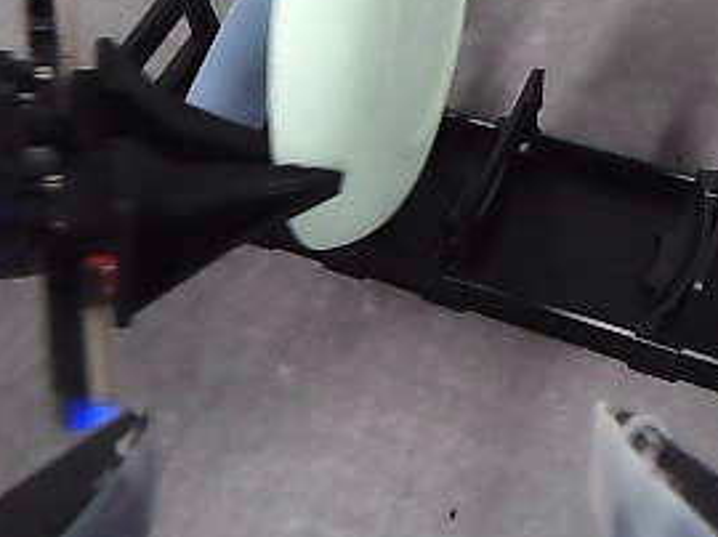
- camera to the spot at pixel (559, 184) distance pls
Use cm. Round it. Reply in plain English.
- Looking through the camera, the spot at pixel (559, 184) is about 65 cm away.
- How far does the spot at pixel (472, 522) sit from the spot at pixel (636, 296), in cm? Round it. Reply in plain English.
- A string stretched from the spot at pixel (636, 296) to the spot at pixel (472, 522) would measure 14 cm.
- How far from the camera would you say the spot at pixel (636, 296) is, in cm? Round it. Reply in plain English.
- Measured from the camera, the spot at pixel (636, 296) is 61 cm away.
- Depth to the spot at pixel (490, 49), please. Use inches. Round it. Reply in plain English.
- In this image, the depth of the spot at pixel (490, 49) is roughly 29 in.
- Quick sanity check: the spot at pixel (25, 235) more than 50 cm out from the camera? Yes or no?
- no
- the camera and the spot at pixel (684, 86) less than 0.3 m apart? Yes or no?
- no
